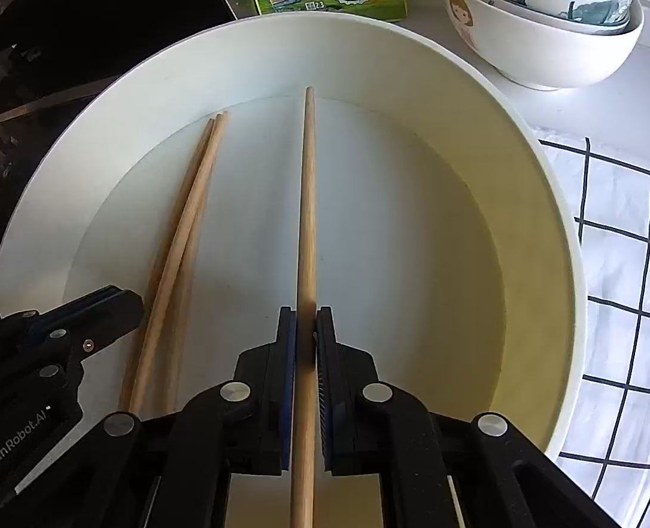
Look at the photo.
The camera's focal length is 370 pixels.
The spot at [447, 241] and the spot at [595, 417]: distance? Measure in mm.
121 mm
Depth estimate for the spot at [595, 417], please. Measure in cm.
13.4 cm
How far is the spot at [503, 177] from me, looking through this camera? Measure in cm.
12.7 cm
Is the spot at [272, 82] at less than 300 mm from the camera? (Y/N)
Y
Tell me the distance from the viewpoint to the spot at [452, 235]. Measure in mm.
159 mm
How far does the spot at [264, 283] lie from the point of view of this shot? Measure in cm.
17.5 cm
